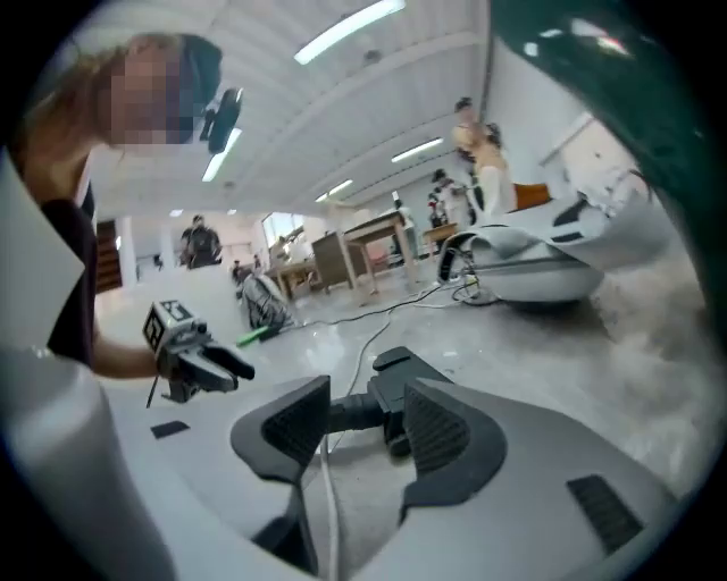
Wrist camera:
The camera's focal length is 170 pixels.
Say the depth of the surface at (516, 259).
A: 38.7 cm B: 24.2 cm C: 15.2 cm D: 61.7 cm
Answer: B: 24.2 cm
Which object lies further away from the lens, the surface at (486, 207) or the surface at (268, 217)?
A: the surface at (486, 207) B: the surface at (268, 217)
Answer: B: the surface at (268, 217)
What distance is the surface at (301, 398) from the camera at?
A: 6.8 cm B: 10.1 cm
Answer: A: 6.8 cm
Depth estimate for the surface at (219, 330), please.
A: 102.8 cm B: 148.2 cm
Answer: A: 102.8 cm
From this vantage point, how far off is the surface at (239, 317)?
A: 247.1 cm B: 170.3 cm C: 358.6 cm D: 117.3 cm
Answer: D: 117.3 cm
